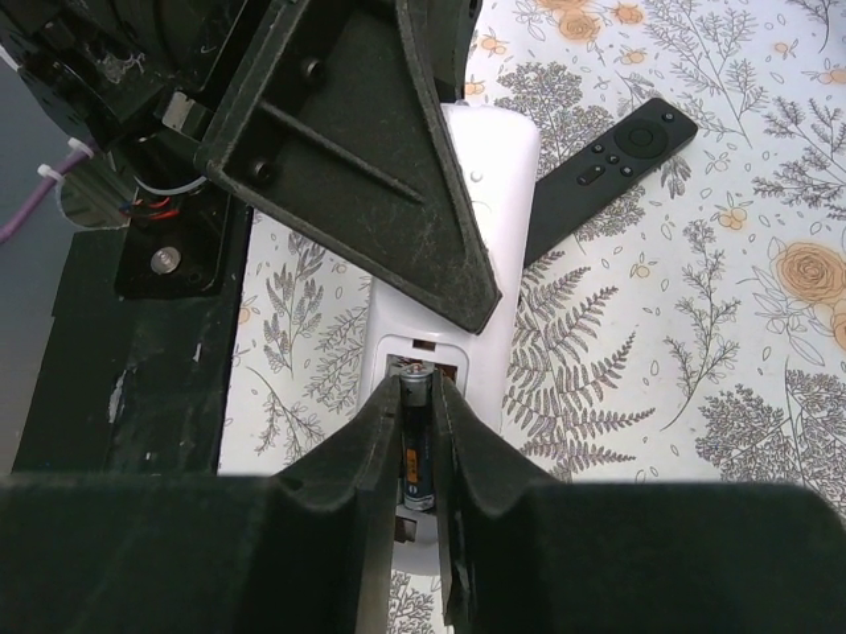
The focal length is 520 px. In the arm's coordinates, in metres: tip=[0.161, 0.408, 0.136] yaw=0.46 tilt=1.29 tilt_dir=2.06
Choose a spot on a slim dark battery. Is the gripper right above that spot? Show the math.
Slim dark battery: at (415, 377)
Where the gripper would land: (418, 389)
Gap right in the picture ≈ 0.000 m
Gap up in the picture ≈ 0.001 m
Picture right, in the arm's axes = (cos(yaw), sin(yaw)) = (cos(0.46), sin(0.46)) = (0.896, 0.444)
Picture up, in the arm's axes = (-sin(yaw), cos(yaw)) = (-0.444, 0.896)
Move = gap right × picture right + gap up × picture up = 0.000 × (0.896, 0.444) + 0.001 × (-0.444, 0.896) = (0.000, 0.001) m
New position = tip + move = (0.161, 0.408) + (0.000, 0.001) = (0.161, 0.409) m
Length of the move = √(0.000² + 0.001²) = 0.001 m
Lined up (within 0.02 m)? 0.001 < 0.02, so yes
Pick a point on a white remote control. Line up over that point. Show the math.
White remote control: at (495, 139)
Where the gripper would land: (418, 389)
Gap right in the picture ≈ 0.024 m
Gap up in the picture ≈ 0.060 m
Picture right, in the arm's axes = (cos(yaw), sin(yaw)) = (cos(0.46), sin(0.46)) = (0.896, 0.444)
Picture up, in the arm's axes = (-sin(yaw), cos(yaw)) = (-0.444, 0.896)
Move = gap right × picture right + gap up × picture up = 0.024 × (0.896, 0.444) + 0.060 × (-0.444, 0.896) = (-0.005, 0.064) m
New position = tip + move = (0.161, 0.408) + (-0.005, 0.064) = (0.156, 0.472) m
Length of the move = √((-0.005)² + 0.064²) = 0.064 m
Lined up already (within 0.02 m)? 0.064 ≥ 0.02, so no
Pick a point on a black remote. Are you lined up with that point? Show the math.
Black remote: at (598, 175)
Where the gripper would land: (418, 389)
Gap right in the picture ≈ 0.094 m
Gap up in the picture ≈ 0.167 m
Picture right, in the arm's axes = (cos(yaw), sin(yaw)) = (cos(0.46), sin(0.46)) = (0.896, 0.444)
Picture up, in the arm's axes = (-sin(yaw), cos(yaw)) = (-0.444, 0.896)
Move = gap right × picture right + gap up × picture up = 0.094 × (0.896, 0.444) + 0.167 × (-0.444, 0.896) = (0.010, 0.191) m
New position = tip + move = (0.161, 0.408) + (0.010, 0.191) = (0.171, 0.599) m
Length of the move = √(0.010² + 0.191²) = 0.191 m
Lined up (within 0.02 m)? 0.191 ≥ 0.02, so no
